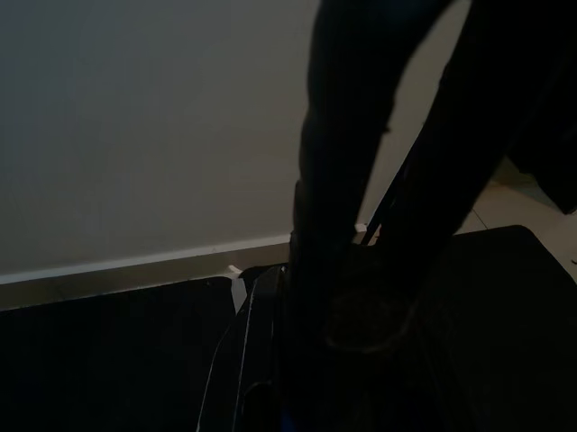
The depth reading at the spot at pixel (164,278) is 77.1cm.
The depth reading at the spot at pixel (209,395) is 6.3cm.
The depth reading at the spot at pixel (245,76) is 50.4cm.
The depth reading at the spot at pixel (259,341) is 7.0cm.
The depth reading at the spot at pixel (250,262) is 82.3cm.
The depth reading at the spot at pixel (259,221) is 79.7cm.
